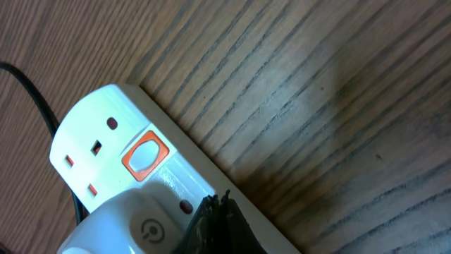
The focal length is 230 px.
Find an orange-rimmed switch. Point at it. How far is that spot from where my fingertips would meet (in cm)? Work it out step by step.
Where the fingertips would meet: pixel (222, 209), depth ≈ 9.5 cm
Orange-rimmed switch: pixel (149, 151), depth ≈ 10.8 cm
Forward = object depth − fingertip depth = 10.8 − 9.5 = 1.3 cm
Right of the fingertips ≈ -3.5 cm
Down from the fingertips ≈ -2.3 cm
Distance = √(forward² + right² + down²) = √(1.3² + (-3.5)² + (-2.3)²) = 4.4 cm
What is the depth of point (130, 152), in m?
0.110
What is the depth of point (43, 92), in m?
0.166
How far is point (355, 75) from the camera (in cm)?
9.3
